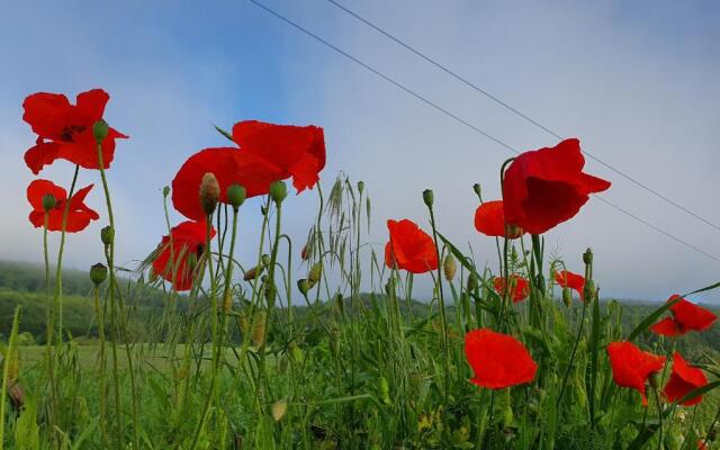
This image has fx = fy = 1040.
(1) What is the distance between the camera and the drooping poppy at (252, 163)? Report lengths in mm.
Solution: From the lens, the drooping poppy at (252, 163) is about 511 millimetres away.
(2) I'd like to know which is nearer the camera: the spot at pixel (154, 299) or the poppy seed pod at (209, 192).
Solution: Of the spot at pixel (154, 299) and the poppy seed pod at (209, 192), the shallower in depth is the poppy seed pod at (209, 192).
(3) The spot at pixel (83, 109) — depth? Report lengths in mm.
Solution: From where the picture was taken, the spot at pixel (83, 109) is about 611 millimetres away.
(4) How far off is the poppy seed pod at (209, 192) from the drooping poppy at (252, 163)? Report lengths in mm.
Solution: The poppy seed pod at (209, 192) lies at a distance from the drooping poppy at (252, 163) of about 59 millimetres.
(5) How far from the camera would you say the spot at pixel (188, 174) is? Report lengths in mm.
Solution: The photo places the spot at pixel (188, 174) at a depth of 529 millimetres.
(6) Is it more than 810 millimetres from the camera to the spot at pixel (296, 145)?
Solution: no
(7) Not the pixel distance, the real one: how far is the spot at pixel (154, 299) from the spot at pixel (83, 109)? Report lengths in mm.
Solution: The actual distance between the spot at pixel (154, 299) and the spot at pixel (83, 109) is close to 121 millimetres.
